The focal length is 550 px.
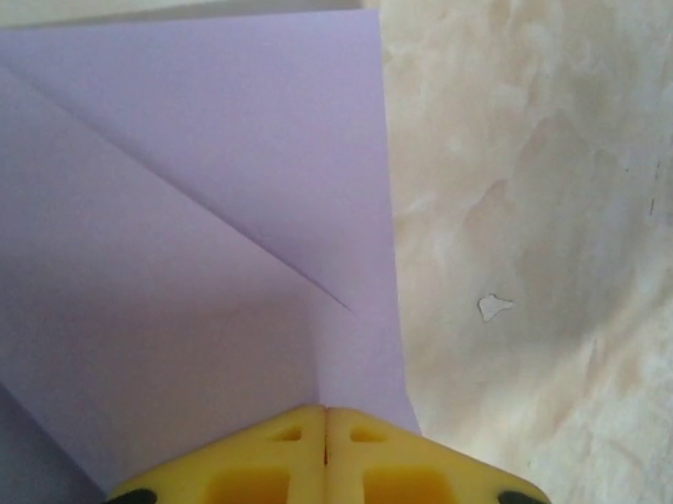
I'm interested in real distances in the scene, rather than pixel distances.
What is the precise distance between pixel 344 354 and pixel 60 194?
0.055 m

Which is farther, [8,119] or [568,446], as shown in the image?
[568,446]

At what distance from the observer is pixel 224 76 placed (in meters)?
0.072

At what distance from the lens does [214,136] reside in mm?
73

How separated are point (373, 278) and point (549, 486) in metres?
0.121

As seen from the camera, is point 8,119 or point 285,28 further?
point 285,28

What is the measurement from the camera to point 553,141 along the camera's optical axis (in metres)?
0.144

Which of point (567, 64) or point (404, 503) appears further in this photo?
point (567, 64)

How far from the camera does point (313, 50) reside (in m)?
0.082

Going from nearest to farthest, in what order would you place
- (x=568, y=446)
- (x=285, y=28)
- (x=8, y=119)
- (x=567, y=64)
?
(x=8, y=119) < (x=285, y=28) < (x=567, y=64) < (x=568, y=446)

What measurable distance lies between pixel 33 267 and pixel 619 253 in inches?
7.31

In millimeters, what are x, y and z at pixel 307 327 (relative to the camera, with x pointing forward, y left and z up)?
(90, 5, -12)

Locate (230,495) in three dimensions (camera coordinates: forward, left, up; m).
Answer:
(0.072, 0.014, -0.032)

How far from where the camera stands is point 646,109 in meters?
0.189

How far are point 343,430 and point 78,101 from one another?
57 millimetres

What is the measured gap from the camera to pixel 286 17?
0.258ft

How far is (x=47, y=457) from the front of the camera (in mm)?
65

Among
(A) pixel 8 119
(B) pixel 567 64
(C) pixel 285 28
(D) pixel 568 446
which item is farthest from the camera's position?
(D) pixel 568 446

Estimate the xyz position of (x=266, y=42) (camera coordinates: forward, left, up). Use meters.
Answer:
(0.077, 0.010, 0.030)

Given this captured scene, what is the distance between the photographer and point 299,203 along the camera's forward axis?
8.5 cm

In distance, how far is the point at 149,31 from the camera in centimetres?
6.5

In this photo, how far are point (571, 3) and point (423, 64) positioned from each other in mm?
65

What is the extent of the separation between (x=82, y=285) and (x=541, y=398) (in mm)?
139
